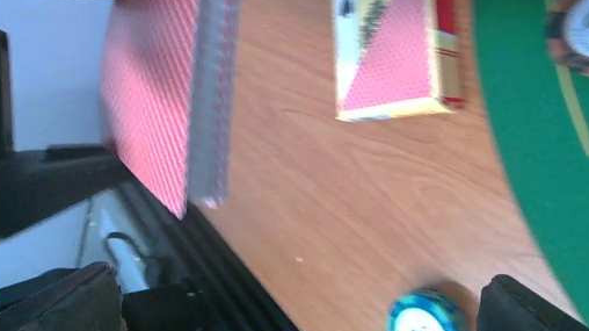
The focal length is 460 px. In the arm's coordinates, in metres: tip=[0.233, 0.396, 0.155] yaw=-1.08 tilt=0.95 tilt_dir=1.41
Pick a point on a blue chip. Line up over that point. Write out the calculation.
Blue chip: at (426, 326)
Where the gripper would land: (554, 233)
Error right in the picture ≈ -0.052 m
Error up in the picture ≈ -0.048 m
Picture right, in the arm's axes = (cos(yaw), sin(yaw)) = (cos(-1.08), sin(-1.08)) = (0.471, -0.882)
Picture up, in the arm's axes = (-sin(yaw), cos(yaw)) = (0.882, 0.471)
Move = error right × picture right + error up × picture up = -0.052 × (0.471, -0.882) + (-0.048) × (0.882, 0.471) = (-0.067, 0.023) m
Goal = tip + move = (0.233, 0.396) + (-0.067, 0.023) = (0.166, 0.419) m
Length of the move = √((-0.067)² + 0.023²) = 0.071 m
Lined up already (within 0.02 m)? 0.071 ≥ 0.02, so no
